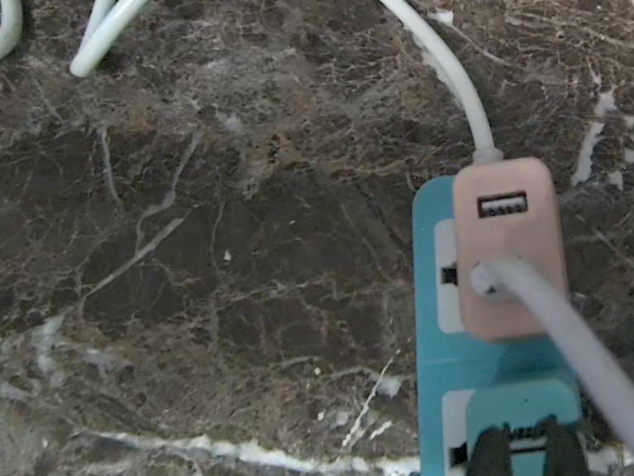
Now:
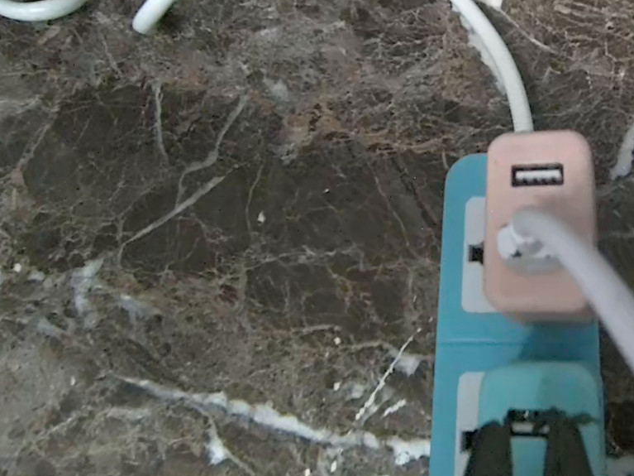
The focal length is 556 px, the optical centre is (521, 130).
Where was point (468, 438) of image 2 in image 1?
[458, 454]
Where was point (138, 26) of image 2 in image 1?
[76, 70]
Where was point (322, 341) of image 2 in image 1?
[302, 373]
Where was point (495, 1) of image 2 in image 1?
[446, 17]
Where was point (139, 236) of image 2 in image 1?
[100, 287]
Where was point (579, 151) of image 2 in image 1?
[540, 177]
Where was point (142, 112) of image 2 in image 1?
[89, 158]
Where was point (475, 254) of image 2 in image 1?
[448, 276]
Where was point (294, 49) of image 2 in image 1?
[245, 80]
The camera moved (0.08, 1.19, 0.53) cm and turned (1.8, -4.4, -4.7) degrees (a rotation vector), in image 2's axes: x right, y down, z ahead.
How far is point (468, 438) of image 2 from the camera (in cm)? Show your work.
In image 1: (458, 454)
Lens distortion: small, but non-square pixels can throw off triangulation
Depth ≈ 15.9 cm
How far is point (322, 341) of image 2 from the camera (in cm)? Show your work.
In image 1: (302, 373)
Lens distortion: small, but non-square pixels can throw off triangulation
Depth ≈ 20.1 cm
